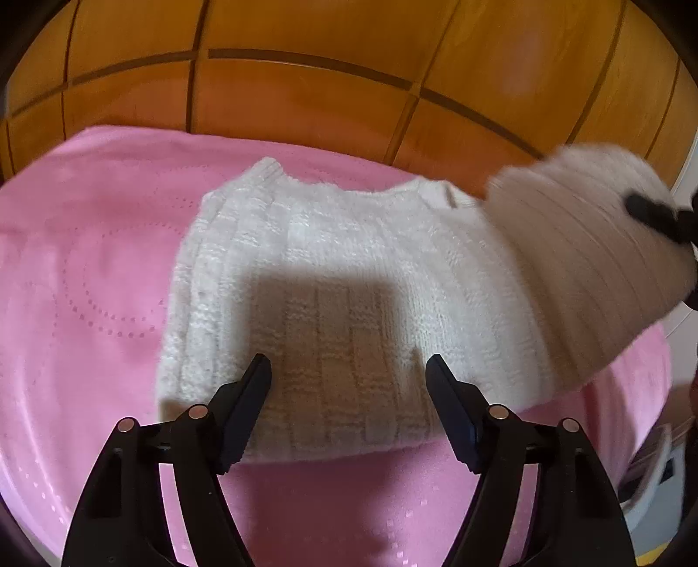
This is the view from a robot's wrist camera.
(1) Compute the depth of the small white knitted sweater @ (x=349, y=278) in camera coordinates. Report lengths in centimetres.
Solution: 16.7 cm
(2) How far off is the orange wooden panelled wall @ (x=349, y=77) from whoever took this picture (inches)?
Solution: 13.2 in
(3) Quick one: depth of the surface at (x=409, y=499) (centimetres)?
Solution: 11.5 cm
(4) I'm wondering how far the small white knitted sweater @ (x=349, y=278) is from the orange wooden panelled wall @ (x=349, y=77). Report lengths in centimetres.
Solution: 38.2 cm
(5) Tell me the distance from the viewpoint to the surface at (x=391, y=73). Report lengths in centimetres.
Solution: 33.5 cm
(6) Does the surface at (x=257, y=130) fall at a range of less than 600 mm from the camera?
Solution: yes
